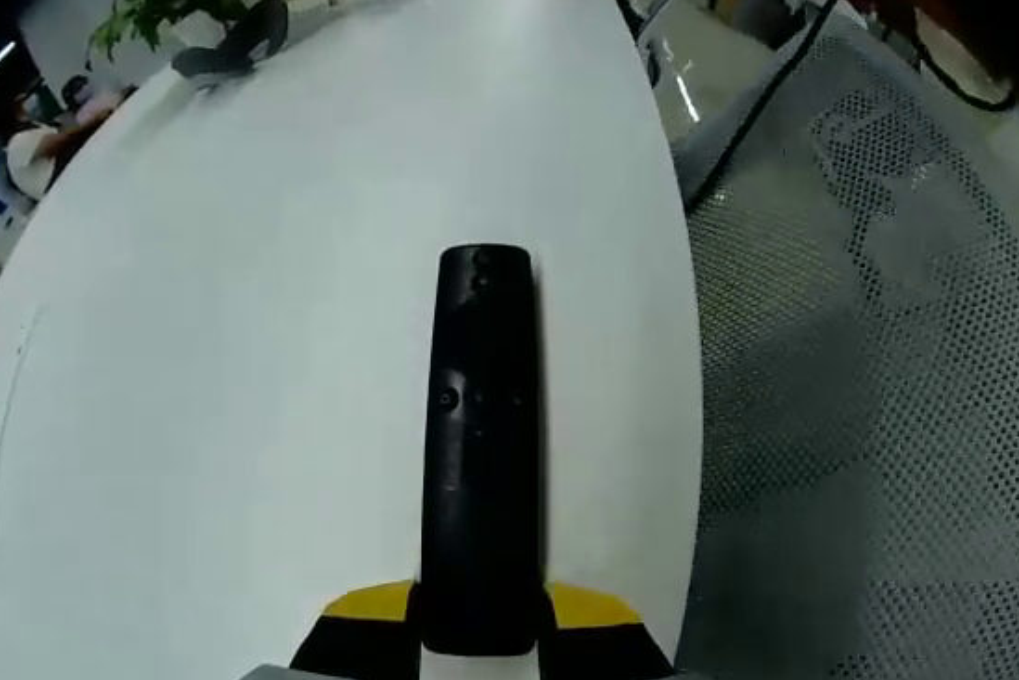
[INFO] the long black remote control width across (centimetres): 3.6
[INFO] the long black remote control depth value (centimetres): 10.6
